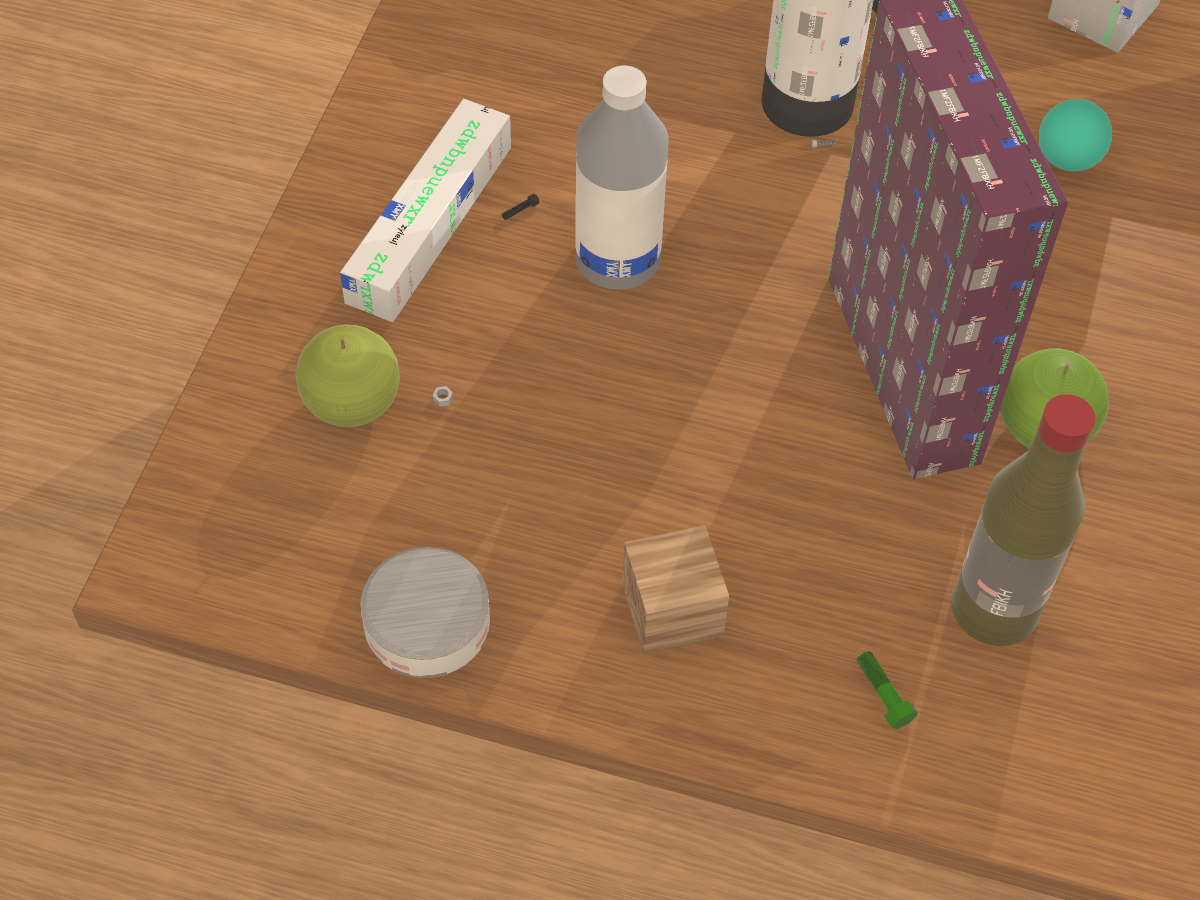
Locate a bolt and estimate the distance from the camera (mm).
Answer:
(522,206), 1499 mm

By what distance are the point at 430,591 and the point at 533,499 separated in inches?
4.76

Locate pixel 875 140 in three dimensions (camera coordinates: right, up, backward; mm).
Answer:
(186, 209, -1299)

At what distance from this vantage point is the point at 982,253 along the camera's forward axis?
1.163 m

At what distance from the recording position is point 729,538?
134.2 cm

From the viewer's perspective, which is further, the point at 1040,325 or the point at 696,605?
the point at 1040,325

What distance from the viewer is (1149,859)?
1216mm

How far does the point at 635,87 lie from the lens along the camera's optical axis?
1321mm

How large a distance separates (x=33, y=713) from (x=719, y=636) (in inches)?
42.21

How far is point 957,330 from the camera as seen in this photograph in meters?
1.226

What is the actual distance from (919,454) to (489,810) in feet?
2.832

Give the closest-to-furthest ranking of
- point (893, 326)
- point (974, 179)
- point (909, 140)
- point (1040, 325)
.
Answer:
point (974, 179)
point (909, 140)
point (893, 326)
point (1040, 325)

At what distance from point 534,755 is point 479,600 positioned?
2.748ft

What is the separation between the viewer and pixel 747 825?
2.036m

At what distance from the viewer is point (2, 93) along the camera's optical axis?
2.605m

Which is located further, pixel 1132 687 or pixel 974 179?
pixel 1132 687

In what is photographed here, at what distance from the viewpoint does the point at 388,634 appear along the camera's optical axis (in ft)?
4.122

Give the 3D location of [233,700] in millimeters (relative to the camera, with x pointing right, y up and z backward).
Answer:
(-402, -275, -2107)
